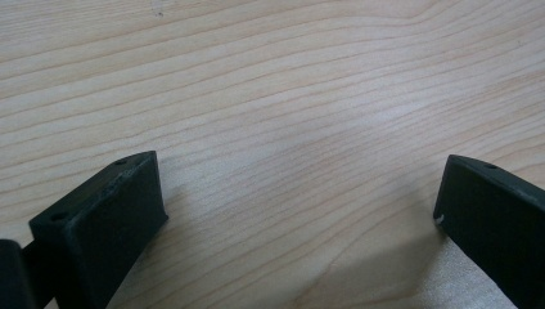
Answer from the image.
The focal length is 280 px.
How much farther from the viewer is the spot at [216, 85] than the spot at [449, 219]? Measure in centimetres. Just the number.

3.7

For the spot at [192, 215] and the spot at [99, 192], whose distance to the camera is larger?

spot at [192, 215]

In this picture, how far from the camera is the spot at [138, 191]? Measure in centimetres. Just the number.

7.2

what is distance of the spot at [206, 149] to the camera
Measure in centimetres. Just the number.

10.6

